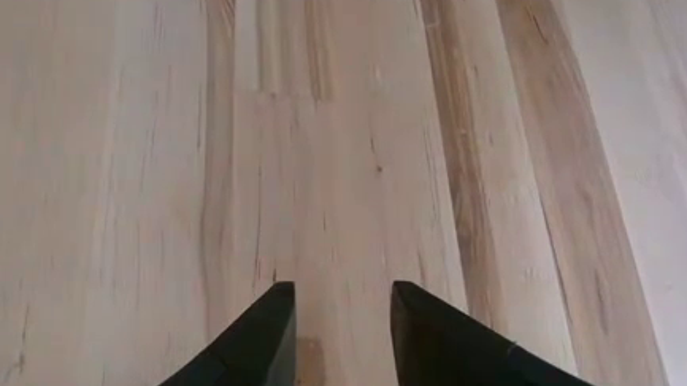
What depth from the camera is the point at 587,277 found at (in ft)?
0.71

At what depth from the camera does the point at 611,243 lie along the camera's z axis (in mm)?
227

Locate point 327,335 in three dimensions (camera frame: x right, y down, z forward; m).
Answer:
(-0.005, 0.047, 0.168)

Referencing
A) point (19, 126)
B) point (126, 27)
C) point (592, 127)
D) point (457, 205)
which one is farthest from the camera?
point (592, 127)

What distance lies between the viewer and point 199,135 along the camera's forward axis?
0.18 meters

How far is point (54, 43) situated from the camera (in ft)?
0.57

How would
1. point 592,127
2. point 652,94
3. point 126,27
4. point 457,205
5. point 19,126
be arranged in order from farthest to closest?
point 652,94 → point 592,127 → point 457,205 → point 126,27 → point 19,126

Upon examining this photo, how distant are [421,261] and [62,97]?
0.14 m

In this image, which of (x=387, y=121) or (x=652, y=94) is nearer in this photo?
(x=387, y=121)

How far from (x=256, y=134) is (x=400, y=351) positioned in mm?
113

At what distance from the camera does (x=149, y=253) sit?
15.7 centimetres

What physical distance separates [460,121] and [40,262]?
0.552 feet

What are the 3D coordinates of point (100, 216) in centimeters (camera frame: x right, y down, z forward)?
(-7.6, 0.7, 15.6)

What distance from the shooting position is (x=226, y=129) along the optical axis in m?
0.18

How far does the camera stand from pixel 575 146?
0.797 ft

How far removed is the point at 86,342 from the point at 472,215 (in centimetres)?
14.5

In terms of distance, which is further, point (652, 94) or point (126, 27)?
point (652, 94)

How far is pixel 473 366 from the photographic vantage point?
6.9 centimetres

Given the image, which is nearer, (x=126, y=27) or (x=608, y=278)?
(x=126, y=27)

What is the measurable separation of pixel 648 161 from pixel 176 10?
0.23m

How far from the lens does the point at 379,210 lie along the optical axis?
19.3 cm

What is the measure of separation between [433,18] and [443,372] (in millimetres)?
201

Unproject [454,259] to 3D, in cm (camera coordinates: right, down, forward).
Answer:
(4.1, 2.5, 19.6)
